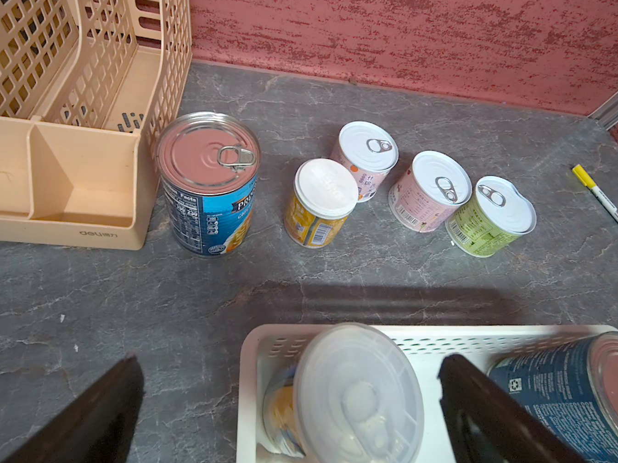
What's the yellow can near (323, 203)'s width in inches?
2.3 in or so.

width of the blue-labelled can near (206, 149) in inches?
About 2.9 in, judging by the image.

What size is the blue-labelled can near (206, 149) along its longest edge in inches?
It comes to about 5.0 in.

